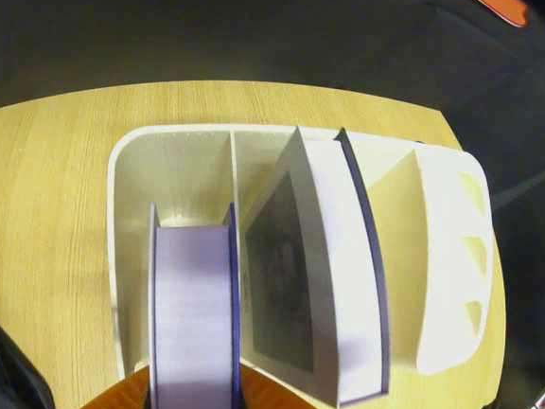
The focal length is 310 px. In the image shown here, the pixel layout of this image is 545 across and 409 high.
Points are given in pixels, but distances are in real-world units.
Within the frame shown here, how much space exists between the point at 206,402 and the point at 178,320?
0.135 feet

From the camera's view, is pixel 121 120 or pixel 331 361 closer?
pixel 331 361

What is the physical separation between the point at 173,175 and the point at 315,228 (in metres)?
0.154

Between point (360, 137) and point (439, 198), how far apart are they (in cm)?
10.2

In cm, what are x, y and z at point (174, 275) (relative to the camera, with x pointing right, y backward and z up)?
(-4.0, -11.8, -3.4)

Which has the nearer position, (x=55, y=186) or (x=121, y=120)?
(x=55, y=186)

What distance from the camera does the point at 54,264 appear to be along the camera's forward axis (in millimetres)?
305

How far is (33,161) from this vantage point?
1.155 ft

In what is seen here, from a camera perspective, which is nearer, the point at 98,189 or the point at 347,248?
the point at 347,248

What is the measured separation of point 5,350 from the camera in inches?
8.53

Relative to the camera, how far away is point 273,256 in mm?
210

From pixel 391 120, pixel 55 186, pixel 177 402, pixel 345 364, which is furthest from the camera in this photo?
pixel 391 120

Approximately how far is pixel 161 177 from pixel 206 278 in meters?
0.160

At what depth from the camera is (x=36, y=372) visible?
0.234 m

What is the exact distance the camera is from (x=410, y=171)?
26.1 cm

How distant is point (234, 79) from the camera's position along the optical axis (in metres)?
0.458

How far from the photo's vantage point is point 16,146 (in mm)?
354

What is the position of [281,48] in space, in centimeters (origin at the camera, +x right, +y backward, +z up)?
(3.1, -38.8, 25.5)

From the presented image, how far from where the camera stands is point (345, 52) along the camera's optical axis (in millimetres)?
398

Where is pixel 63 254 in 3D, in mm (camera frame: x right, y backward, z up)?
(-262, -315, -66)

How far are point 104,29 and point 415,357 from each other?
528 mm

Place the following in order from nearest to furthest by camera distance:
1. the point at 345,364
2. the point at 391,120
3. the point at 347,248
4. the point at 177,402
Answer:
the point at 177,402 < the point at 345,364 < the point at 347,248 < the point at 391,120

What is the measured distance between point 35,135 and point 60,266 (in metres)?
0.258
